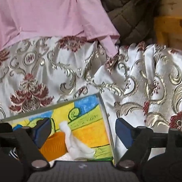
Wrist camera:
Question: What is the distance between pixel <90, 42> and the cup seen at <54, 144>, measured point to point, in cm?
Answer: The distance is about 46.9 centimetres.

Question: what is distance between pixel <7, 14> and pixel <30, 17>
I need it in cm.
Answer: I'd say 16.7 centimetres.

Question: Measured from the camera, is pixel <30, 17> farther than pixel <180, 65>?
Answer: yes

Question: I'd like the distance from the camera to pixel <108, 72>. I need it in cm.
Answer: The depth is 47.6 centimetres.

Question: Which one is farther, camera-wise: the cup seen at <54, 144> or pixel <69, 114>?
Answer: My answer is pixel <69, 114>.

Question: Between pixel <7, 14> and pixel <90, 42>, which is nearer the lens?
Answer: Looks like pixel <90, 42>.

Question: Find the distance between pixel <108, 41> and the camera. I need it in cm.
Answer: The camera is 56.5 centimetres from pixel <108, 41>.

